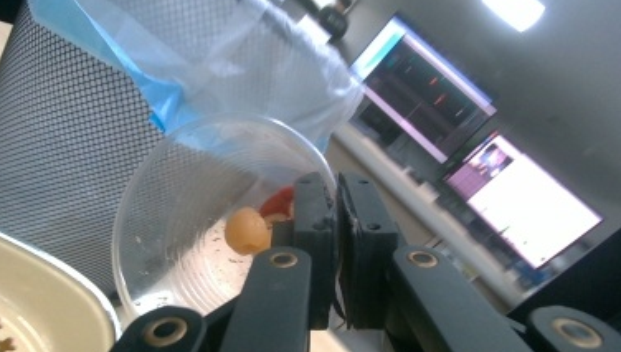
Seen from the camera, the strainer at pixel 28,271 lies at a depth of 0.15 meters.
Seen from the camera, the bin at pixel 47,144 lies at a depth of 0.21 meters.
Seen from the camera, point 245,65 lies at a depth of 0.18 meters.
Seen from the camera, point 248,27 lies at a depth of 0.17 meters.
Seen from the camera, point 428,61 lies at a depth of 1.75 meters.
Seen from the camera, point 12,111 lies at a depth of 0.21 meters.
